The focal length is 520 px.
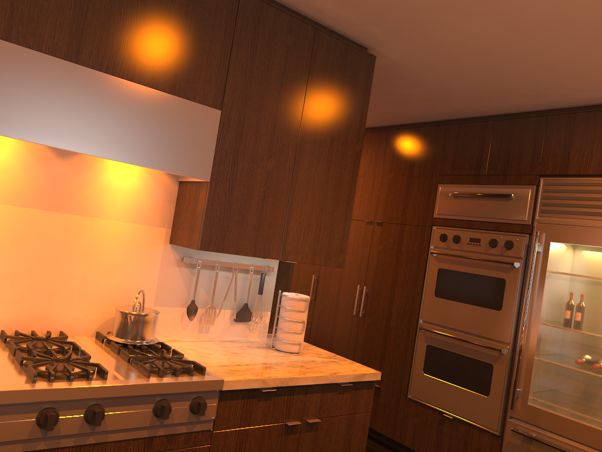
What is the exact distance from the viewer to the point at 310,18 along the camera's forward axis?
8.57ft

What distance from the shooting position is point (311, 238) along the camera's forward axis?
2.67m

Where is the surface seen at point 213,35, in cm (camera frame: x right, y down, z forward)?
(-38, -82, 225)

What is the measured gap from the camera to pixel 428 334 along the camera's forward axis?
385cm

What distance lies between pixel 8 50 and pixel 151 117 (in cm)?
54

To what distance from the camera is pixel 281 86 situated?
249 cm

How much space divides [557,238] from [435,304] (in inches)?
39.1

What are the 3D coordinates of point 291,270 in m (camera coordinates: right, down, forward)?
(-0.06, 0.27, 3.16)

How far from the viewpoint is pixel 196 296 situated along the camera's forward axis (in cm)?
263

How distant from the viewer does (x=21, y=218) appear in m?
2.11

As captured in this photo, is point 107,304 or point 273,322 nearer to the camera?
point 107,304

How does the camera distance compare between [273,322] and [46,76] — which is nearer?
[46,76]

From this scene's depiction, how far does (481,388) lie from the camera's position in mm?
3469

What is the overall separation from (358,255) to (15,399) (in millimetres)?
3293

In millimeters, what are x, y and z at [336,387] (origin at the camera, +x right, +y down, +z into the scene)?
(163, 738, 2385)

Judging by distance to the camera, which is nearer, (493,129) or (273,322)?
(273,322)

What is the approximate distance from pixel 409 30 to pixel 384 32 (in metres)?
0.13

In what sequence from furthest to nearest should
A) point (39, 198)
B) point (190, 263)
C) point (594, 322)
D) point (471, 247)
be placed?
1. point (471, 247)
2. point (594, 322)
3. point (190, 263)
4. point (39, 198)

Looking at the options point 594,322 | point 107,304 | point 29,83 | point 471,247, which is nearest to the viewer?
point 29,83

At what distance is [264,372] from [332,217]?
929 millimetres

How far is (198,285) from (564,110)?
100 inches

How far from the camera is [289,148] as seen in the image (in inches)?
100

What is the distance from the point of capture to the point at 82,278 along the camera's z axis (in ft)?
7.47
